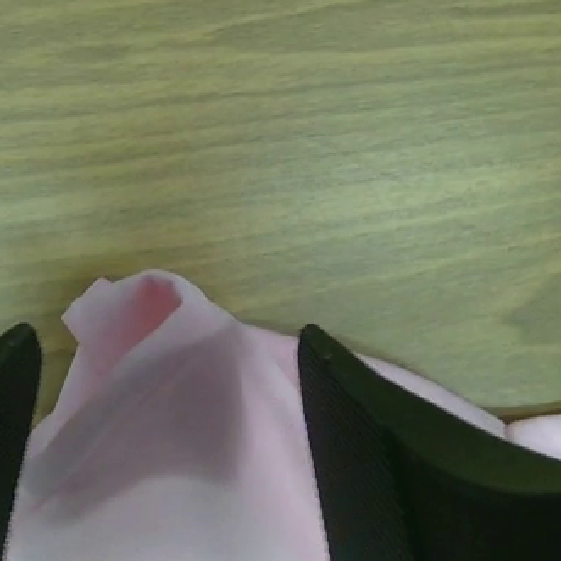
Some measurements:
Fingertips: closer than 0.1 metres to the light pink fabric t-shirt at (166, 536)?
A) Yes
B) No
A)
